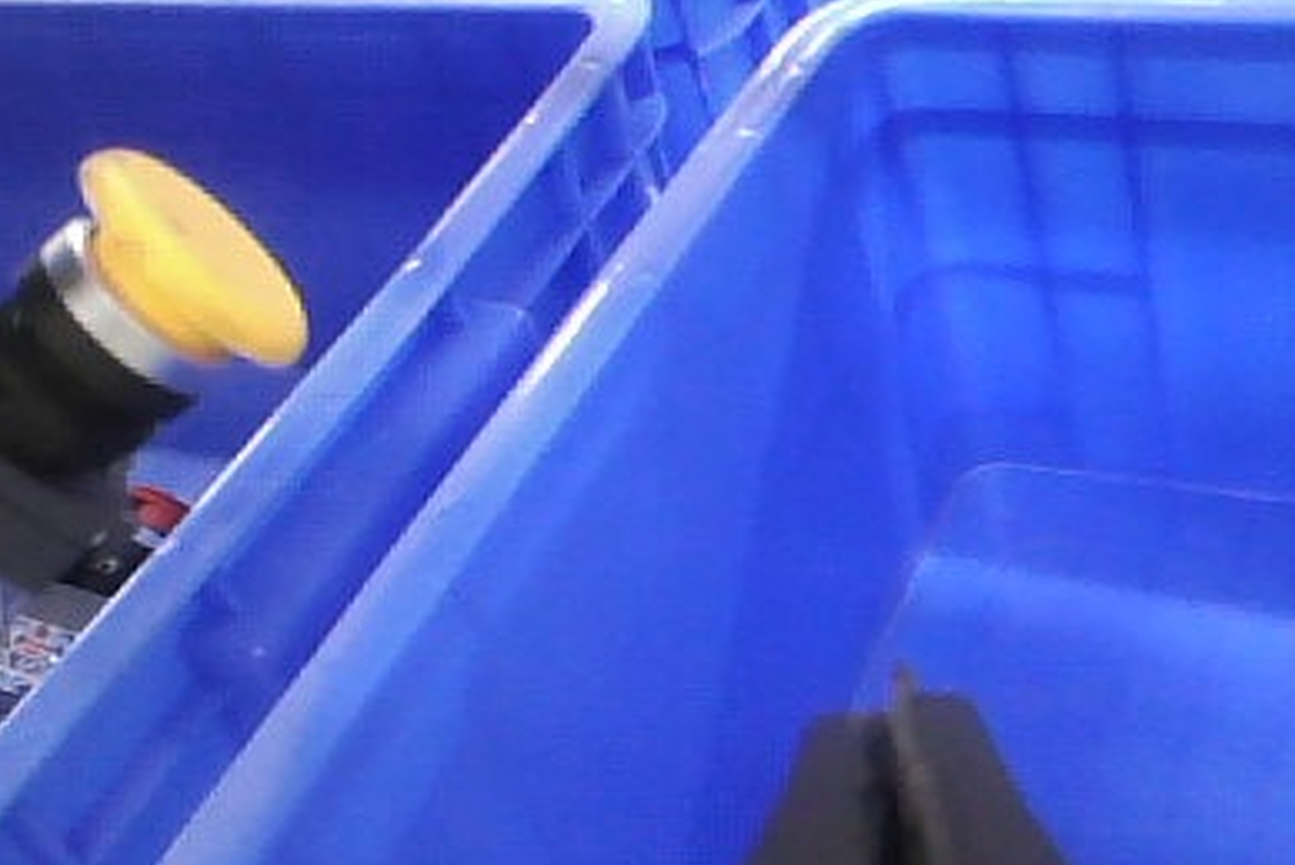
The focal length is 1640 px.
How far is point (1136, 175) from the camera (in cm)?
41.7
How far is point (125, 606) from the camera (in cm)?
30.0
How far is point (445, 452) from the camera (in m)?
0.356
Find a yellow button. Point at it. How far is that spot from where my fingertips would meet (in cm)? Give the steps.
Where the fingertips would meet: pixel (902, 830), depth: about 11.7 cm
Yellow button: pixel (178, 258), depth: about 22.6 cm
Forward = object depth - fingertip depth = 22.6 - 11.7 = 10.9 cm
Right of the fingertips: about -9.6 cm
Down from the fingertips: about -4.8 cm
Straight-line distance = sqrt(forward^2 + right^2 + down^2) = sqrt(10.9^2 + (-9.6)^2 + (-4.8)^2) = 15.3 cm
